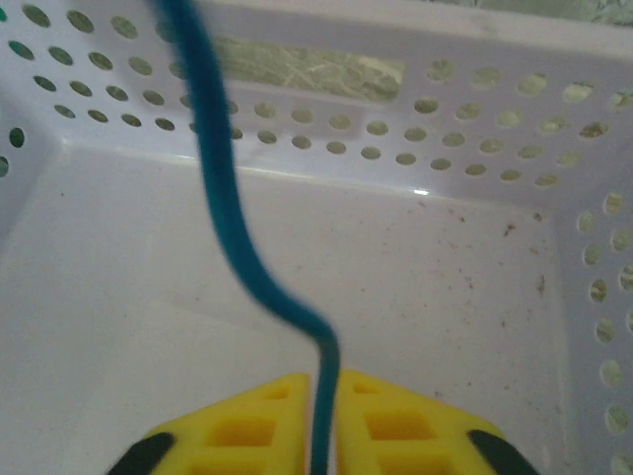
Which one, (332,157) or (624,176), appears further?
(332,157)

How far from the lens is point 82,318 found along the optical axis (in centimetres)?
15.3

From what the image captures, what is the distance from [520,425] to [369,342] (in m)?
0.061

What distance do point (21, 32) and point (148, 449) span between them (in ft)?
0.499

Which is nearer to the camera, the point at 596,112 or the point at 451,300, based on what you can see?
the point at 596,112

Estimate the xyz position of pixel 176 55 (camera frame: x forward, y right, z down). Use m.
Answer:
(0.138, -0.049, -0.064)

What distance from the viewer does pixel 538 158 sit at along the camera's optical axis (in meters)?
0.154

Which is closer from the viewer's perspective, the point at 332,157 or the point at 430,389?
the point at 430,389

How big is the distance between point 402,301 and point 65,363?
0.428 ft

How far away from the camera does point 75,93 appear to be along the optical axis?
0.162m

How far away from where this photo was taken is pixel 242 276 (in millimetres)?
162

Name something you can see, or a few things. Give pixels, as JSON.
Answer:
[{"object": "blue cable", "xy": [209, 148]}]

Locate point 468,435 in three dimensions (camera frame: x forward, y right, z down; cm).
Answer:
(6.2, 2.4, 3.1)

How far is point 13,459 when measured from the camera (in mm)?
133

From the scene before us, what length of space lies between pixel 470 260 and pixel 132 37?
0.504ft

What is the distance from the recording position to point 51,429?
13.7cm

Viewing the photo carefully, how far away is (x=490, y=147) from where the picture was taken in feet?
0.514

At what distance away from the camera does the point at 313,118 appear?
0.511 feet
